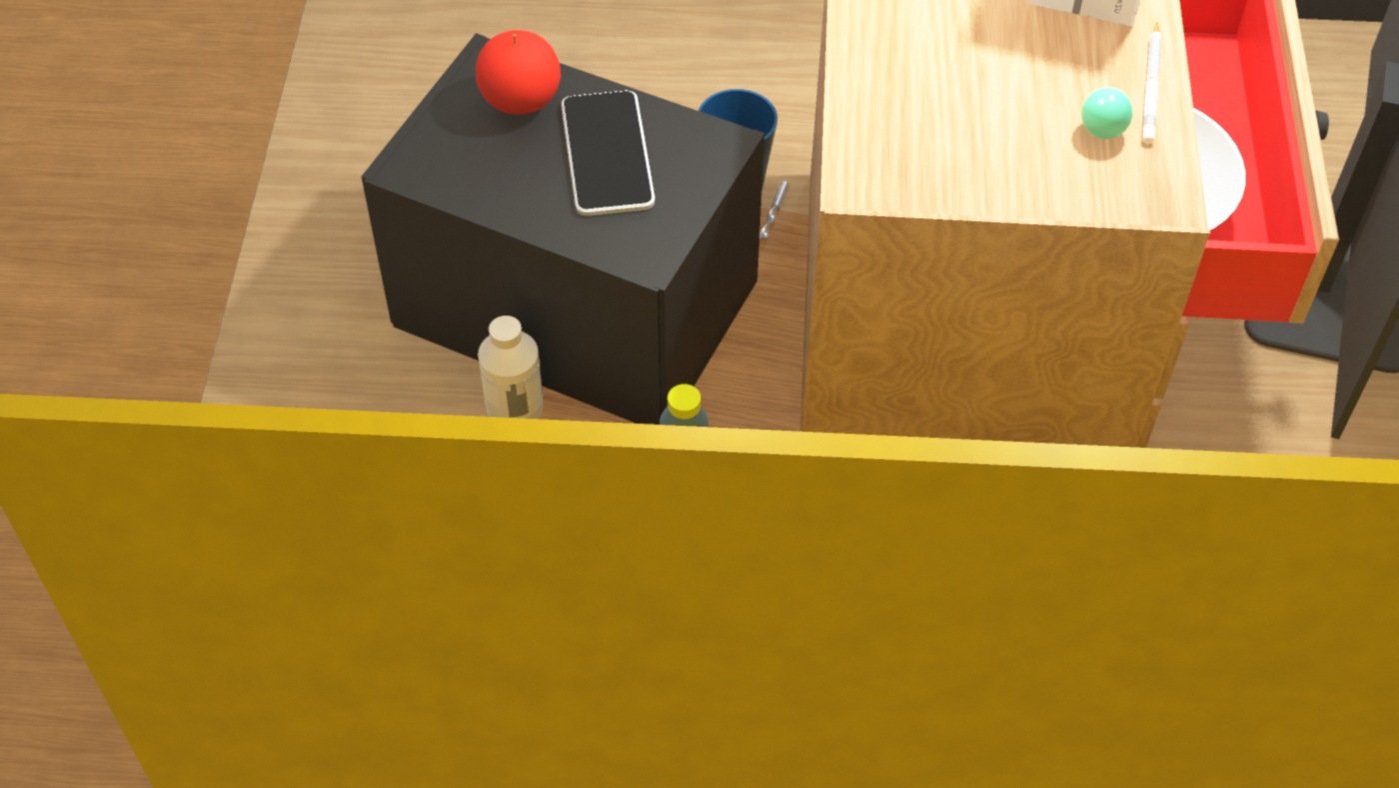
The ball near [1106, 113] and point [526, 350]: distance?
1.9 ft
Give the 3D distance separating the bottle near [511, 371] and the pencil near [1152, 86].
2.1 ft
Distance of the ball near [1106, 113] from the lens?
5.1 ft
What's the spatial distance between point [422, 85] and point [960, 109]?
2.5 ft
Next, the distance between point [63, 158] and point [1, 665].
3.4 ft
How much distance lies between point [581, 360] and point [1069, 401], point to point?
1.5 ft
